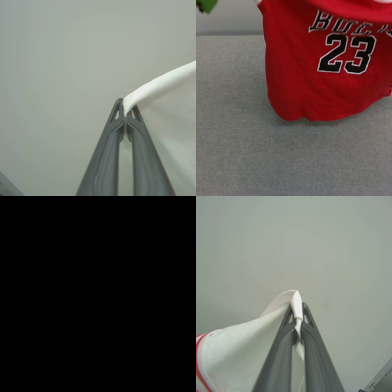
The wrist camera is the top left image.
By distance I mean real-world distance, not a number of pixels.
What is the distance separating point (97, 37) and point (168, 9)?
0.883ft

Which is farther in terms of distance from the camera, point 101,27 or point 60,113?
point 60,113

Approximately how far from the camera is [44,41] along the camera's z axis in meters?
0.394

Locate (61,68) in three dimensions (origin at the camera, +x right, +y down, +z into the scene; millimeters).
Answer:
(-105, -87, 409)

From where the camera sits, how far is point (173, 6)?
0.409 metres

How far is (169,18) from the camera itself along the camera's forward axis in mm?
415

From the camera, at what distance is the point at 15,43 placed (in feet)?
1.277

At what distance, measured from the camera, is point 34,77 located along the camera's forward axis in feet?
1.339

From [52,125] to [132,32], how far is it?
38.8 cm

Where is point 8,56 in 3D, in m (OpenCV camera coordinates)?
(-0.244, -0.114, 0.394)

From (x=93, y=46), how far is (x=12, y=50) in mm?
221

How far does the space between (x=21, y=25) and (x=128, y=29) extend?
304mm

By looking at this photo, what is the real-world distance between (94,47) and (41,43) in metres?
0.146

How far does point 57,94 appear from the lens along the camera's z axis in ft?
1.387

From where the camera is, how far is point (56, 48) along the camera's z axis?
15.67 inches

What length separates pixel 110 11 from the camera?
0.391 metres

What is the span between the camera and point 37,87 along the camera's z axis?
41.4cm

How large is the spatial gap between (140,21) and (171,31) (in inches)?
4.91

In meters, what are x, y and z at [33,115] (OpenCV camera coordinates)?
(-0.190, 0.050, 0.431)
